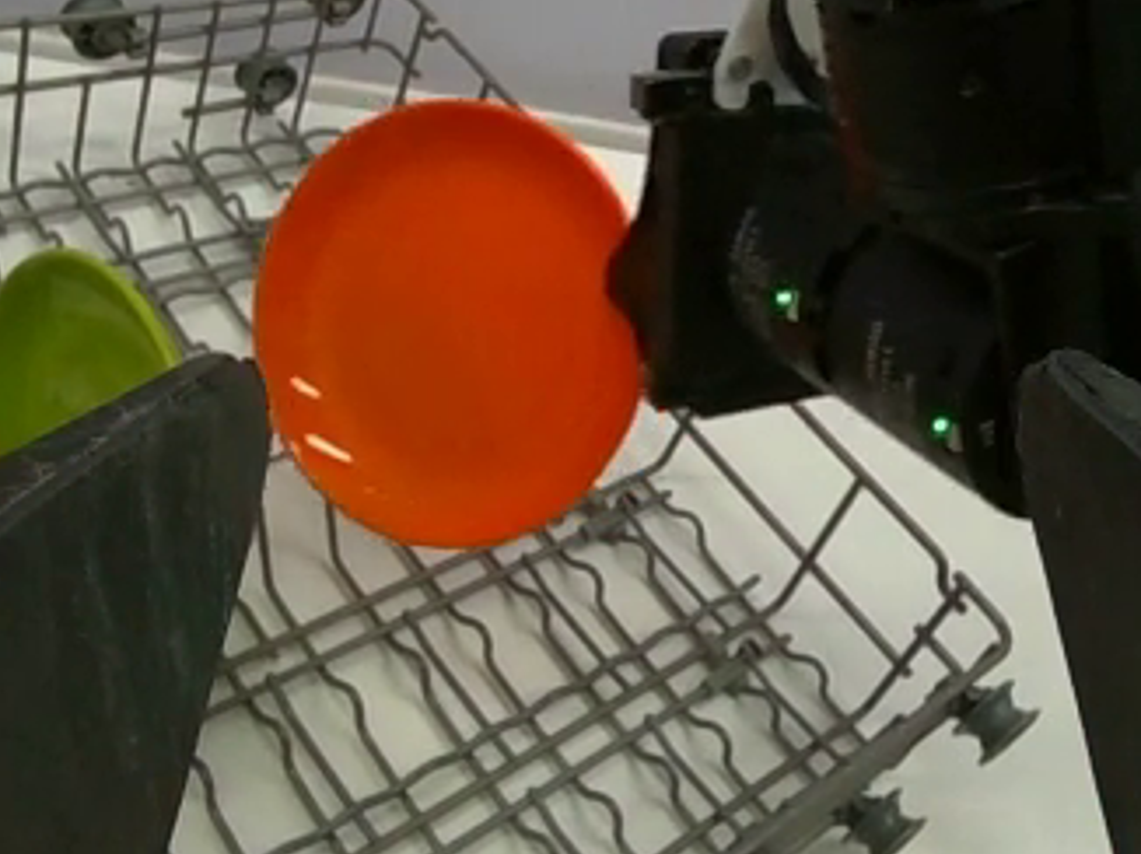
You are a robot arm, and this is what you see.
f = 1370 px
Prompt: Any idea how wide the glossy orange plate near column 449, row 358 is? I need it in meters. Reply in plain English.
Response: The glossy orange plate near column 449, row 358 is approximately 0.125 m in width.

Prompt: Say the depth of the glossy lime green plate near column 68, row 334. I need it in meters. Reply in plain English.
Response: The estimated depth of the glossy lime green plate near column 68, row 334 from the camera is 0.445 m.

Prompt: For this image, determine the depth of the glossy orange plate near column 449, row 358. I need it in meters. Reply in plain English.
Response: Along the camera's viewing axis, the glossy orange plate near column 449, row 358 is 0.468 m out.

